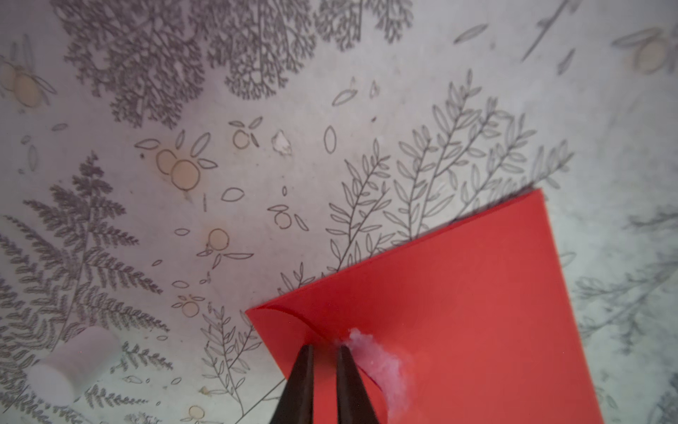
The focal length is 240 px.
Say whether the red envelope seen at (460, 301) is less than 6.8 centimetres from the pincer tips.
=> Yep.
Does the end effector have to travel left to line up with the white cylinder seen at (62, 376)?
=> Yep.
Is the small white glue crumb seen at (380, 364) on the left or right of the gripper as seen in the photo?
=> Right.
